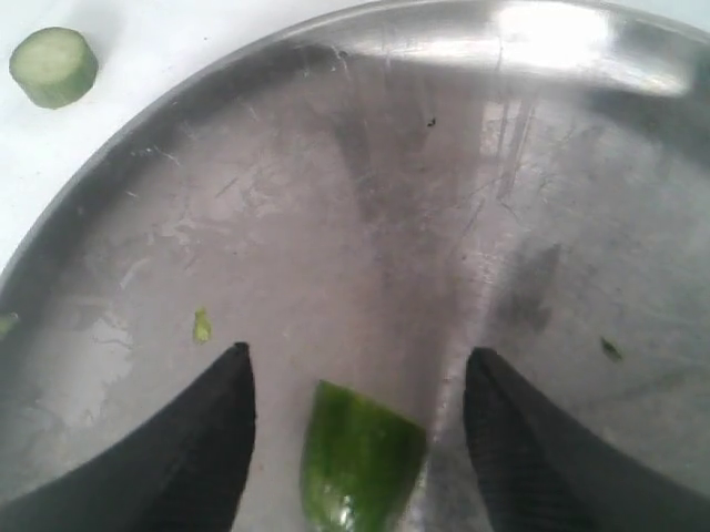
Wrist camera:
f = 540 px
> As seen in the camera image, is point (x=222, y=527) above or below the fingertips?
Below.
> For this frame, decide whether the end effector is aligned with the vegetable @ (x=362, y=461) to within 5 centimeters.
Yes.
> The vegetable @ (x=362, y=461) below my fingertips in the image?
Yes.
